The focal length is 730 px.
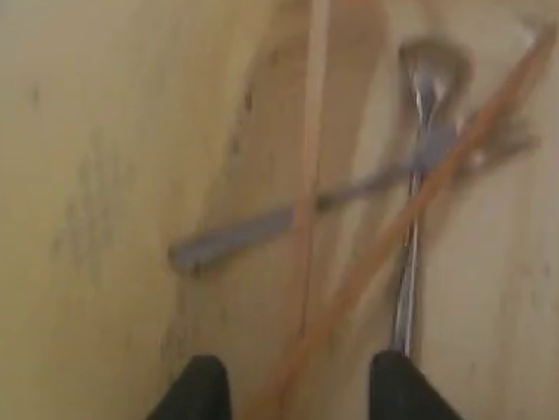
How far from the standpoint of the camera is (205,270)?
290 millimetres

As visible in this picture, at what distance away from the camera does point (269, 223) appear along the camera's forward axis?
0.292m

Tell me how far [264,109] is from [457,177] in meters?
0.086

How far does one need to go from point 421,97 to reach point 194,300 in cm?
12.9

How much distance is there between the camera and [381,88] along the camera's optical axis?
31.9 cm

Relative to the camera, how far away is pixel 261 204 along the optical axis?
29.8 centimetres

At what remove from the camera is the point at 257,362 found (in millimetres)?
274

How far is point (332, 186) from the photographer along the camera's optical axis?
30.3 centimetres

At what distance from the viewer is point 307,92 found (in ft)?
1.035

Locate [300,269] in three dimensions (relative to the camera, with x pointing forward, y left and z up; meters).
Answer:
(0.288, -0.008, -0.023)

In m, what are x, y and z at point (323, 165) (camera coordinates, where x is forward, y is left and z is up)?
(0.306, -0.019, 0.019)

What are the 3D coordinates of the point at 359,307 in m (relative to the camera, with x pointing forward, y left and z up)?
(0.281, -0.031, -0.038)

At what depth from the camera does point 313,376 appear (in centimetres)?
27.1

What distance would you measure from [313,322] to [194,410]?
0.176 m

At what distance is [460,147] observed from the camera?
0.303 m

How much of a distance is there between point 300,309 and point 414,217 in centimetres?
5.9
